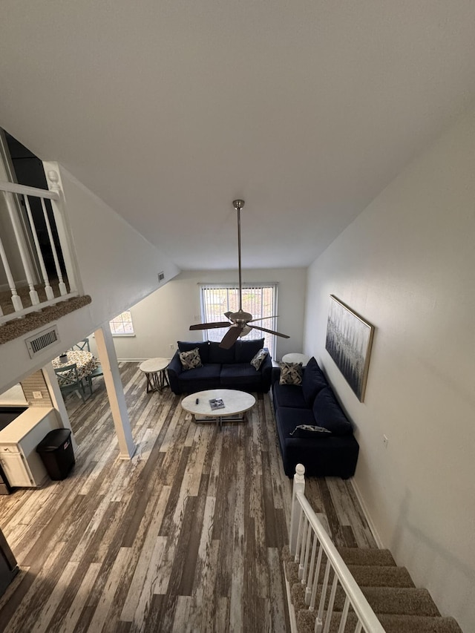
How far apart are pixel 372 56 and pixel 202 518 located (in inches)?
170

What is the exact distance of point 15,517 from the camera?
302 centimetres

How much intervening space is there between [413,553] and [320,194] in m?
3.41

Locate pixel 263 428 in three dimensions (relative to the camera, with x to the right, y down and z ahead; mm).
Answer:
(465, 2037, 4387)

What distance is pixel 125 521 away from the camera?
9.71 ft

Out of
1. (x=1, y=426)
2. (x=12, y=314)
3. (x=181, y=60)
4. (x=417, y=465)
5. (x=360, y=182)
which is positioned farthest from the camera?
(x=1, y=426)

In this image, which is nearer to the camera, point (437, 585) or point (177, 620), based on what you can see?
point (437, 585)

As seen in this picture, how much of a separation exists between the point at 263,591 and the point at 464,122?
13.5 feet

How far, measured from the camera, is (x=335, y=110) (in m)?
1.58

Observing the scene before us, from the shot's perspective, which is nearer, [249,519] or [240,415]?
[249,519]

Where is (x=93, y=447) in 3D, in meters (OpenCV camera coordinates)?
(-2.42, 2.21, 4.07)

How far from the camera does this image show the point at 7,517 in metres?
3.02

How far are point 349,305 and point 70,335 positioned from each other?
3.41 meters

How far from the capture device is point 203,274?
21.2 feet

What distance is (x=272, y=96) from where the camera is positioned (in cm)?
150

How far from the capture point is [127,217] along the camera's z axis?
3049mm

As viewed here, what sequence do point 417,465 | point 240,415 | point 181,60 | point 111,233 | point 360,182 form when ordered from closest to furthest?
point 181,60
point 417,465
point 360,182
point 111,233
point 240,415

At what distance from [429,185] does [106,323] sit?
136 inches

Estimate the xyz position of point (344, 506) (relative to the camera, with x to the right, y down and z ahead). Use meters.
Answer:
(1.34, 2.39, 3.03)

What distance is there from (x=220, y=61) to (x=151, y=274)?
3.22 m

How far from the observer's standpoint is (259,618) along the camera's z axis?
2.15 meters

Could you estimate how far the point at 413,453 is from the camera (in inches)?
80.1

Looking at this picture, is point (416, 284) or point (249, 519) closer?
point (416, 284)
